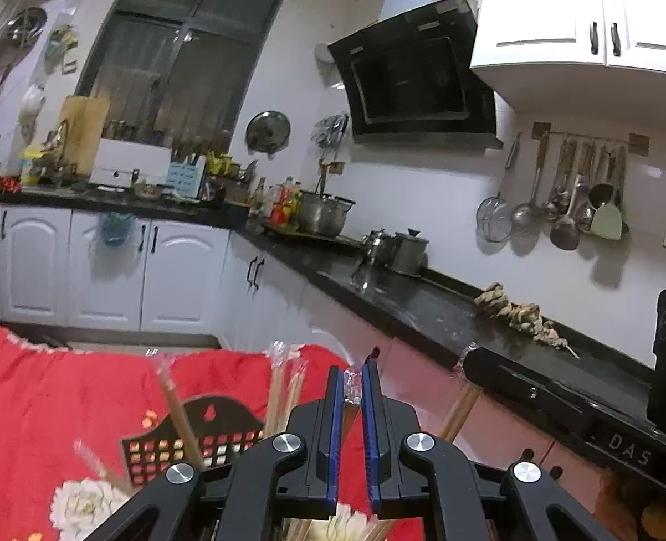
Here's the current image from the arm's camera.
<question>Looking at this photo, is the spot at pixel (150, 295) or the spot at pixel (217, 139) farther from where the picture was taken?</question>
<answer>The spot at pixel (217, 139).</answer>
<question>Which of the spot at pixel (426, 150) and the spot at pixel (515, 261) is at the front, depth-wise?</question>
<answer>The spot at pixel (515, 261).</answer>
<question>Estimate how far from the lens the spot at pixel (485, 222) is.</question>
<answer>110 cm.</answer>
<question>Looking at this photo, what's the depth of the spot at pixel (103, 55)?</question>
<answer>152 cm.</answer>
